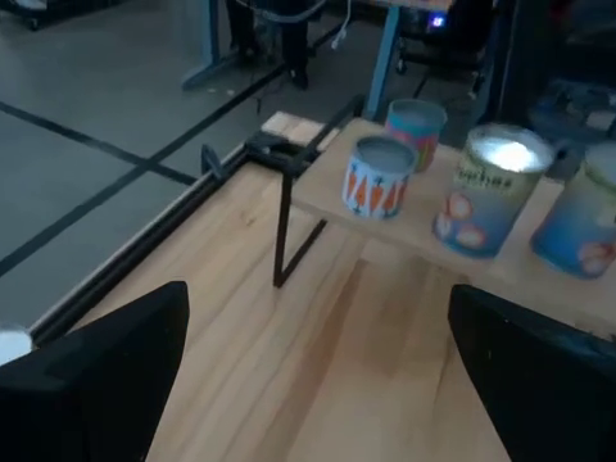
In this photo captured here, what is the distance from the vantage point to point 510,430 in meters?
0.09

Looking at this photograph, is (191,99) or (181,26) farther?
(181,26)

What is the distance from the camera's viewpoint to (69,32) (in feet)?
10.66

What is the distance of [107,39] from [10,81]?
879mm

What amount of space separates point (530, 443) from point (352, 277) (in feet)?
1.54

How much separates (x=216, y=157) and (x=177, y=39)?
3146 mm

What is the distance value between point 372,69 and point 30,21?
2790 millimetres

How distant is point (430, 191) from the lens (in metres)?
0.44

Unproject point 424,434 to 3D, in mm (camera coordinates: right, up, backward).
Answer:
(114, -201, -412)

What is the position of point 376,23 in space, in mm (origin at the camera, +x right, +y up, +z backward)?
(628, 1915, -3867)

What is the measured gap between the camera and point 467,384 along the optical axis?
0.46 m

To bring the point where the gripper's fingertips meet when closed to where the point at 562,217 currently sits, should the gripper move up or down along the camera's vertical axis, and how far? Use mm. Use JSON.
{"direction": "up", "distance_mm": 32}

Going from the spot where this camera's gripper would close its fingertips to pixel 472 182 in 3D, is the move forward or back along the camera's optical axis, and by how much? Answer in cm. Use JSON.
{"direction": "forward", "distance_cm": 22.5}

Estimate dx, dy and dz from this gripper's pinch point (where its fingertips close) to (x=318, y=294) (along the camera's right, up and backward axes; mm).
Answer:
(8, -60, -413)

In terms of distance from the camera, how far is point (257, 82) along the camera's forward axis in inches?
113.06

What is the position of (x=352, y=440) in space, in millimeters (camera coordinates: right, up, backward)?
(42, -202, -399)

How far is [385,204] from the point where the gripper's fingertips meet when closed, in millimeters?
295

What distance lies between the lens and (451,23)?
3086 millimetres

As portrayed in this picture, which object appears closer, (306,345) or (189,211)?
(306,345)

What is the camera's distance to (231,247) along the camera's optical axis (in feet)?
1.85

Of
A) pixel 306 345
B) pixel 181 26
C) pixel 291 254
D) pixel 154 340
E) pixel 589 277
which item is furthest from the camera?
pixel 181 26

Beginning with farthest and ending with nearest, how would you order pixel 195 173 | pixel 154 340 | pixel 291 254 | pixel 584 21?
pixel 195 173 → pixel 291 254 → pixel 584 21 → pixel 154 340

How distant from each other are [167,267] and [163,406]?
0.46 meters

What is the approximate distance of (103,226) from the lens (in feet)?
5.76

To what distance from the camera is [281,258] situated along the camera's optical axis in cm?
48.4

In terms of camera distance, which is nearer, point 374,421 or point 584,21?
point 584,21

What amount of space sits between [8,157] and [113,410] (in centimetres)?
252.0
